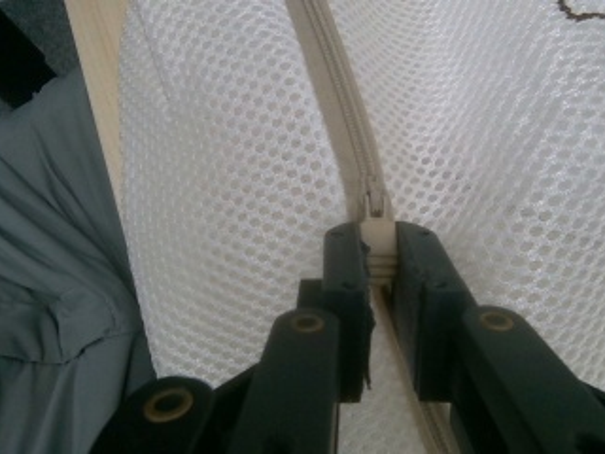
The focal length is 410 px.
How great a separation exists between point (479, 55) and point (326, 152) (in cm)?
8.2

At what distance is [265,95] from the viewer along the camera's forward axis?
10.4 centimetres

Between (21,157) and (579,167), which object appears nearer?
(579,167)

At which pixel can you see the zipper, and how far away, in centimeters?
[341, 104], 10.2 centimeters

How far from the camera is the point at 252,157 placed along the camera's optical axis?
10.3cm

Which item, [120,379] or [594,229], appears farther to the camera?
[120,379]

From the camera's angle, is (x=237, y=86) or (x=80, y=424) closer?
(x=237, y=86)

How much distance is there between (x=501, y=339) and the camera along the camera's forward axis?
0.200 feet

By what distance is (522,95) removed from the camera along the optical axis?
0.125 meters

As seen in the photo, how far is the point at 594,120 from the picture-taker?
0.113 metres

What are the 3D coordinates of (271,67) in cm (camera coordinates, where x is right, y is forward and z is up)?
(-0.8, 10.5, 4.1)

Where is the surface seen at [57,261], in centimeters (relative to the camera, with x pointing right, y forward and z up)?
(-12.8, 22.7, -1.8)

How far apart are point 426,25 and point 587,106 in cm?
7.1

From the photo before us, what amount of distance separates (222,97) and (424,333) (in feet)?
0.254

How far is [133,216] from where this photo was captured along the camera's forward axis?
0.147m

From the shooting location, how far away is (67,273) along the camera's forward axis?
0.226 m

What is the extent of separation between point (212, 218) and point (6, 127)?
23.5 cm

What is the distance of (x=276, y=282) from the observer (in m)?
0.098
